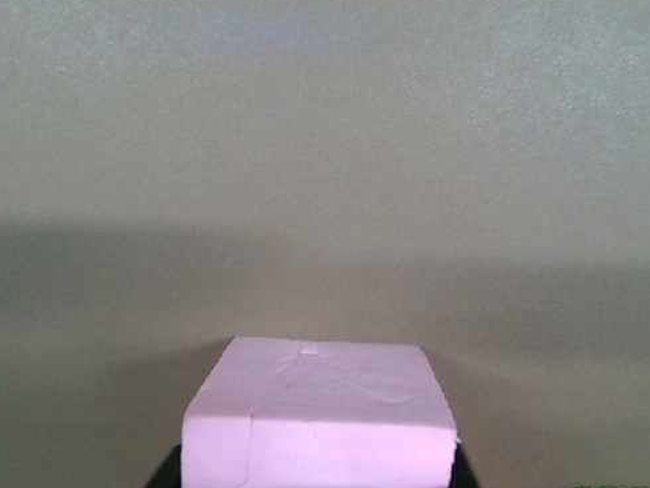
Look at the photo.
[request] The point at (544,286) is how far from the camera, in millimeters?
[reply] That's 170 mm.
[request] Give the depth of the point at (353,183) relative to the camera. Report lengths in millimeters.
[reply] 167 mm, roughly.
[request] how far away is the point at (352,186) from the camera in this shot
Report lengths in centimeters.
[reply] I'd say 16.7 cm.
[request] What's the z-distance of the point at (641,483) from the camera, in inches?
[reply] About 7.1 in.
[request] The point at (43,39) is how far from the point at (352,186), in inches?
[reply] Around 4.1 in, point to point.
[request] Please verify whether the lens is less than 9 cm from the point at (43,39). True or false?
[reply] False
